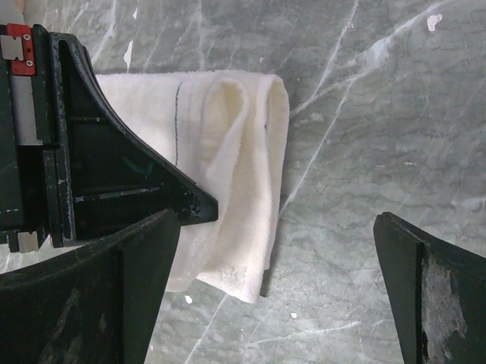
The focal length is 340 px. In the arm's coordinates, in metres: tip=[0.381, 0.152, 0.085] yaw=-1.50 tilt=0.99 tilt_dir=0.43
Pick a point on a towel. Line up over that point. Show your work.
Towel: at (208, 117)
Where the gripper would land: (336, 208)
Offset right in the picture ≈ -0.078 m
Offset up in the picture ≈ 0.062 m
Picture right, in the arm's axes = (cos(yaw), sin(yaw)) = (cos(-1.50), sin(-1.50)) = (0.071, -0.997)
Picture up, in the arm's axes = (-sin(yaw), cos(yaw)) = (0.997, 0.071)
Move = offset right * picture right + offset up * picture up = -0.078 * (0.071, -0.997) + 0.062 * (0.997, 0.071) = (0.056, 0.082) m
Goal = tip + move = (0.381, 0.152) + (0.056, 0.082) = (0.437, 0.234) m
Distance to move = sqrt(0.056^2 + 0.082^2) = 0.099 m
Already lined up (within 0.02 m)? 0.099 >= 0.02, so no
